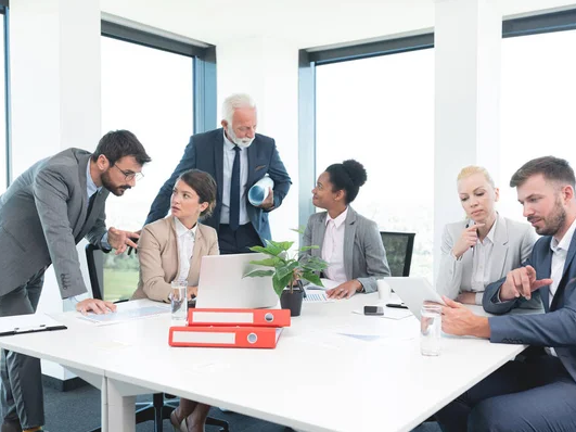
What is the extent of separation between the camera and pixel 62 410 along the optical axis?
358cm

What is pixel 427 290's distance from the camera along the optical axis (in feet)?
6.74

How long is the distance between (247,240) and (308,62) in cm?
279

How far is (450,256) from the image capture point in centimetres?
278

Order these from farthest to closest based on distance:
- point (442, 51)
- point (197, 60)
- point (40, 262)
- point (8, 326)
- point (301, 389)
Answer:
point (197, 60)
point (442, 51)
point (40, 262)
point (8, 326)
point (301, 389)

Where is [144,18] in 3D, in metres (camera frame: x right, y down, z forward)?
(-1.14, -1.56, 4.80)

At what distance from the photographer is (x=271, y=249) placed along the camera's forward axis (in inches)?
94.3

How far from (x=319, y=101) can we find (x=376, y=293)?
10.7 ft

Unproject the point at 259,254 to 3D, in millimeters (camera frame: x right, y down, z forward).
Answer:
(-115, 157, 2459)

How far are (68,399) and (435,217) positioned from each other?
2824mm

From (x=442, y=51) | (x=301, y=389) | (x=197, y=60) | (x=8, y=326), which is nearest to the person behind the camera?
(x=301, y=389)

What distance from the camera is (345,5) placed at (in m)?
4.43

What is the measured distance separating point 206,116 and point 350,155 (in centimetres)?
143

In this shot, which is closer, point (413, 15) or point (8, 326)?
point (8, 326)

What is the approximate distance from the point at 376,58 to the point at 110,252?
3.49m

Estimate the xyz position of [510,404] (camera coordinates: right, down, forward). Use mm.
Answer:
(713, 603, 1917)

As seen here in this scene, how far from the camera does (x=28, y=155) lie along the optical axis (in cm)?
394

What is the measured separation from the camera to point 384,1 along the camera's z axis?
14.1 ft

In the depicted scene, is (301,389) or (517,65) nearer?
(301,389)

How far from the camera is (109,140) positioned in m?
2.66

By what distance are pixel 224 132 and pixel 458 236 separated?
1598 millimetres

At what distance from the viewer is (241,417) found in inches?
137

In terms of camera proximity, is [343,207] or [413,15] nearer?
[343,207]
